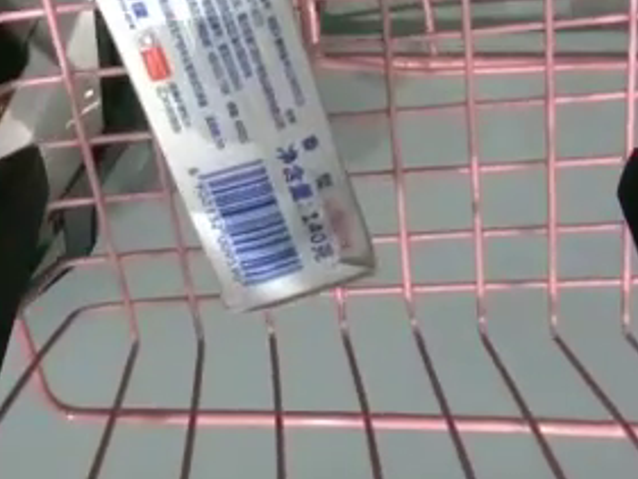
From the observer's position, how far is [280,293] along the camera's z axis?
0.194 metres

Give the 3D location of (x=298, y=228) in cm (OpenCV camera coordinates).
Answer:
(-0.6, -0.3, 18.7)

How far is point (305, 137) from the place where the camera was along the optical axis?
178 mm

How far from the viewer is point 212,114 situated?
0.566ft

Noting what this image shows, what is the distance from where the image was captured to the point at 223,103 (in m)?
0.171

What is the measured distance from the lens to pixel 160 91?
0.560 feet

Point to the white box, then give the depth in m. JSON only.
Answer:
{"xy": [207, 64], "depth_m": 0.167}

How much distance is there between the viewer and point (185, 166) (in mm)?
179

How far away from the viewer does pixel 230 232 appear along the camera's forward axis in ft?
0.610

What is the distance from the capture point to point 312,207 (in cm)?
18.5

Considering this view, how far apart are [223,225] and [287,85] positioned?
0.039 m

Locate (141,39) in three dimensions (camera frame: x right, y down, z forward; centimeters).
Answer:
(-4.1, -4.6, 16.5)
